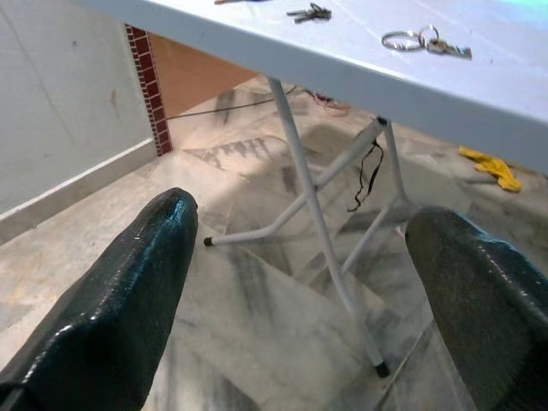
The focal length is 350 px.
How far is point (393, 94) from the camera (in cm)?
29.7
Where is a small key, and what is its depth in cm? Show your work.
Pixel: (438, 46)
Edge pixels: (427, 45), (470, 51)
Size in the image = √((470 - 427)² + (51 - 45)²) = 43 px
Real size ≈ 3.7 cm
Distance from the camera = focal length × real size / size in the image = 350 × 3.7 / 43 = 30.1 cm
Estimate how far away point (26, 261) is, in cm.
102.6
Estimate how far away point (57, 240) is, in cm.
108.3
